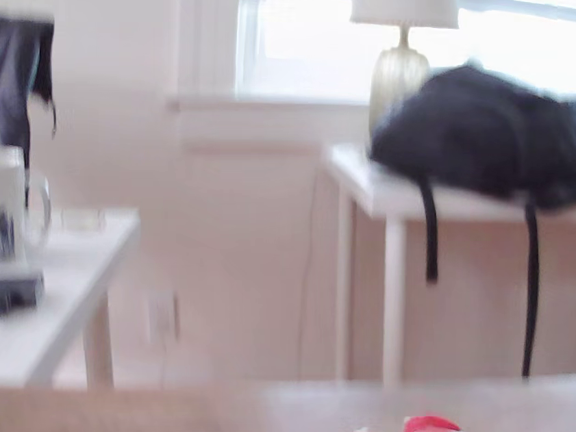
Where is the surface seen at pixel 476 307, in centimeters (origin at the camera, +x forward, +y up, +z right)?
(178.6, -19.6, 40.5)

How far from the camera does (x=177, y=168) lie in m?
1.804

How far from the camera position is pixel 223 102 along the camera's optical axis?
177.5 cm

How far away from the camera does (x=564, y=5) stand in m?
1.768

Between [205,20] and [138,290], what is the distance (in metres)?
0.613

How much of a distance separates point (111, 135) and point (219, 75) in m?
0.266

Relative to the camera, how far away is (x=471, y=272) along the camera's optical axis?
5.801 ft

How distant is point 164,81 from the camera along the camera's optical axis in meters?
1.760

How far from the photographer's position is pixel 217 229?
1.836m

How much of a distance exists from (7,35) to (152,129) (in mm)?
569

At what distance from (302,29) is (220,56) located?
0.185 metres

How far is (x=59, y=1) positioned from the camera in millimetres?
1710

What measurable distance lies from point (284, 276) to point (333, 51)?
0.507 m

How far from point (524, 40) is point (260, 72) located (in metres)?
0.585

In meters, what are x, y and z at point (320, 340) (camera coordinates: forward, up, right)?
(1.898, -0.281, 0.072)

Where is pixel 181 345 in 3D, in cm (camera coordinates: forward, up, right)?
(188.7, -29.1, -24.2)

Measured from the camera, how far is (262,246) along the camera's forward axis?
6.065ft

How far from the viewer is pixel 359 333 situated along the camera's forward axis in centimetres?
184.1
